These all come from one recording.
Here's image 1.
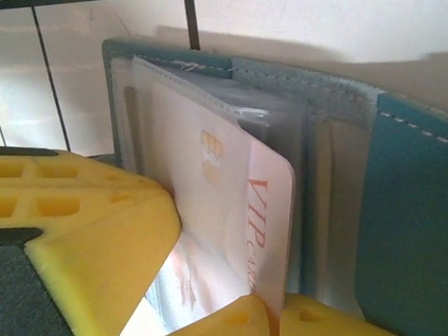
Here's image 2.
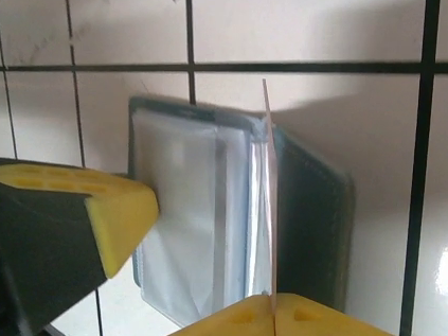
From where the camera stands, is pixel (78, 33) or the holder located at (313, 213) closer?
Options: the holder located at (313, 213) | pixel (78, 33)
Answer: the holder located at (313, 213)
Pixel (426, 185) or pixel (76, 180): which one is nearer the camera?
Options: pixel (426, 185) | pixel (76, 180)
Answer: pixel (426, 185)
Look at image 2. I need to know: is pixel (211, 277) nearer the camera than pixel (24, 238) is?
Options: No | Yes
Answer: No
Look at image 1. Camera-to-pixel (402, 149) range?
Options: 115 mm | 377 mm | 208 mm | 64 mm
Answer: 64 mm
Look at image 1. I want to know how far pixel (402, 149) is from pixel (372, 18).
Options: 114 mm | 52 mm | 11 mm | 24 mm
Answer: 24 mm
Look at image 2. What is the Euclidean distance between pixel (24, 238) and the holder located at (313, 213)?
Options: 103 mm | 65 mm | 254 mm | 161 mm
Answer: 103 mm
